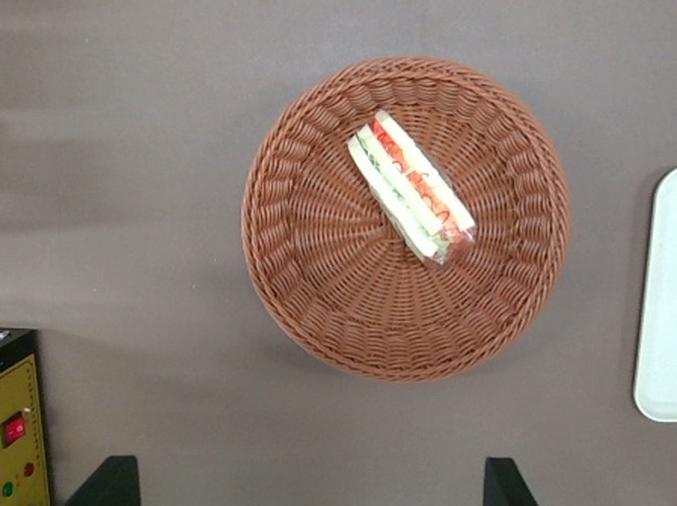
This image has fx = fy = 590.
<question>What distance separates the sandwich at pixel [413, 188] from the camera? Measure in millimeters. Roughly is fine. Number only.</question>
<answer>477</answer>
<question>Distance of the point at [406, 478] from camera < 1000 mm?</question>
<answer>yes</answer>
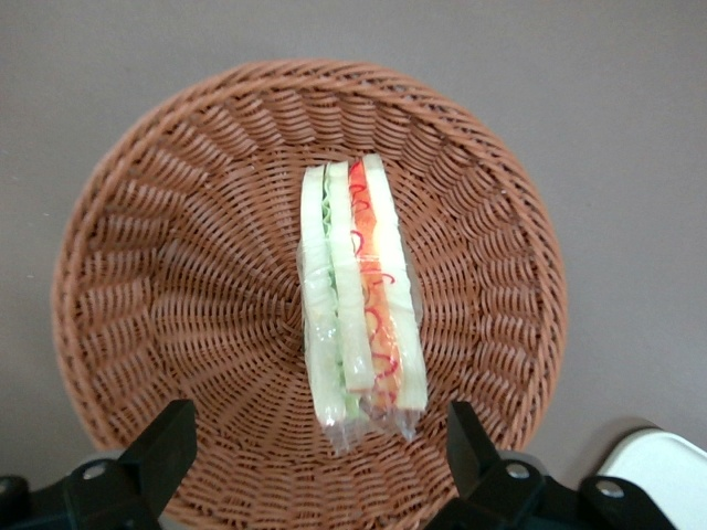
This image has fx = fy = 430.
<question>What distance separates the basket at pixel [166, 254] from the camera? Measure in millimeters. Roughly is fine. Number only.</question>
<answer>280</answer>
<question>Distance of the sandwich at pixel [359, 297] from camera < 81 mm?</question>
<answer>no</answer>
